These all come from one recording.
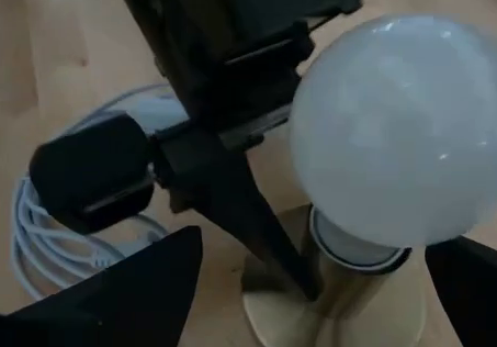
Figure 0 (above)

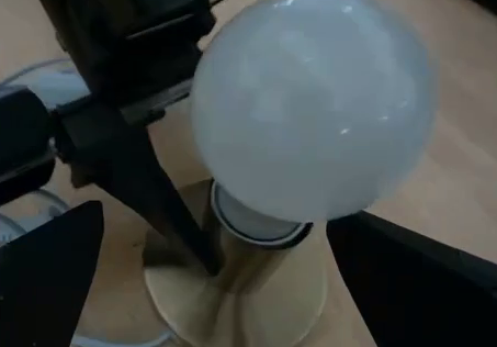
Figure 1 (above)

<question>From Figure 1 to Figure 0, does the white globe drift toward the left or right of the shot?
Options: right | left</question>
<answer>right</answer>
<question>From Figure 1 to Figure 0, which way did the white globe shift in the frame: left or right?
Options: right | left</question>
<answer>right</answer>
